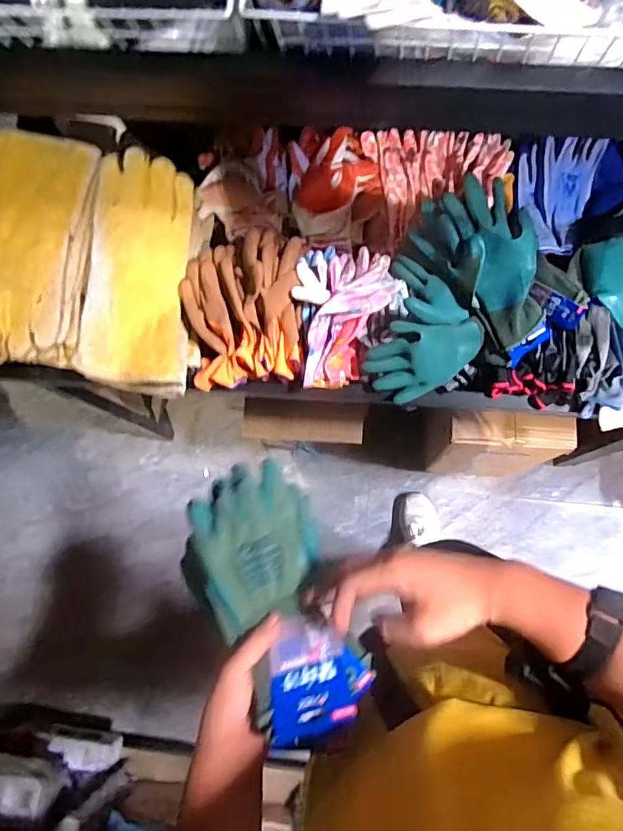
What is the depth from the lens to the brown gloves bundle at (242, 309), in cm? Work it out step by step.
Opposite edges: (248, 231), (248, 381)
Actual size across the view ≈ 23.6 cm
Size in the image = 381 − 231 = 150 px
Focal length ≈ 490 px
Distance = focal length × actual size ÷ size in the image = 490 × 23.6 ÷ 150 = 77.1 cm
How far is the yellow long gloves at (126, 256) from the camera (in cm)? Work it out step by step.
Opposite edges: (145, 152), (120, 388)
Actual size across the view ≈ 36.4 cm
Size in the image = √((145 − 120)² + (388 − 152)²) = 237 px
Distance = focal length × actual size ÷ size in the image = 490 × 36.4 ÷ 237 = 75.3 cm
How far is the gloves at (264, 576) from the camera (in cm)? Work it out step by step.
Opposite edges: (217, 478), (320, 744)
Actual size across the view ≈ 27.3 cm
Size in the image = √((320 − 217)² + (744 − 478)²) = 285 px
Distance = focal length × actual size ÷ size in the image = 490 × 27.3 ÷ 285 = 46.9 cm
